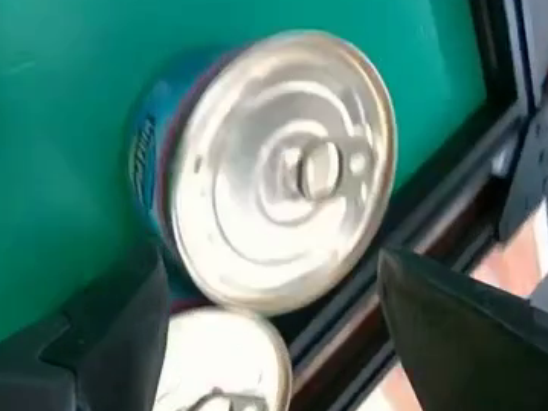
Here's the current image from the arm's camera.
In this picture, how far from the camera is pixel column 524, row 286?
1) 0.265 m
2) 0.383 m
2
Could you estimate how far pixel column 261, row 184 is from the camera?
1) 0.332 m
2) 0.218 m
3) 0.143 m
3
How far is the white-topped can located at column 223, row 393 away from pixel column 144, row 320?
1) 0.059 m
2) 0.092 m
2
